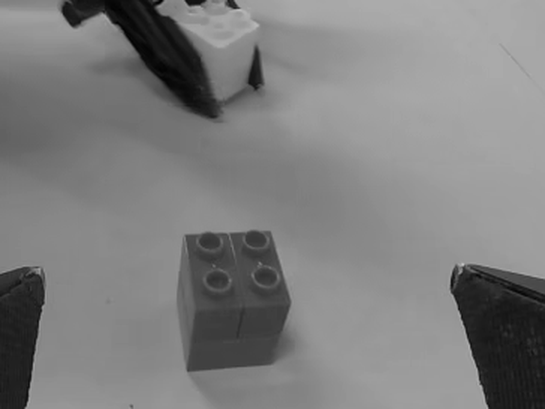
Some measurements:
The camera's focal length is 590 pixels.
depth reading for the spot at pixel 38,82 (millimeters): 280
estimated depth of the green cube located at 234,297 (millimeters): 172
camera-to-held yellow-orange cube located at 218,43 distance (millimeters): 272
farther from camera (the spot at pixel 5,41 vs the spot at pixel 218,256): spot at pixel 5,41
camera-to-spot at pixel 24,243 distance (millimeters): 209
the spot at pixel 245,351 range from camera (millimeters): 186
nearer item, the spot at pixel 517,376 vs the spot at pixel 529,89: spot at pixel 517,376
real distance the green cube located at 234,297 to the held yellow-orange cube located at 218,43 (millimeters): 143
